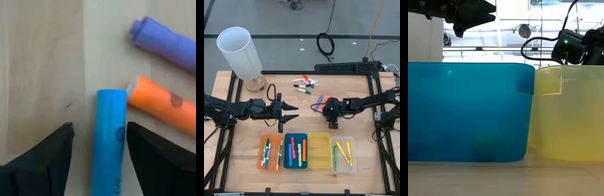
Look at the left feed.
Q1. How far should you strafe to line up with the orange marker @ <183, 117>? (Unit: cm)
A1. 4.7 cm right.

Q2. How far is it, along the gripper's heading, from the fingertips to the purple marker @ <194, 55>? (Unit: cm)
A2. Approx. 0.6 cm.

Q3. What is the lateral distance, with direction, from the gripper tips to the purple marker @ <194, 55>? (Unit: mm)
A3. 54 mm right.

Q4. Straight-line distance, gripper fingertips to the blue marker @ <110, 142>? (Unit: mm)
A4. Approx. 16 mm.

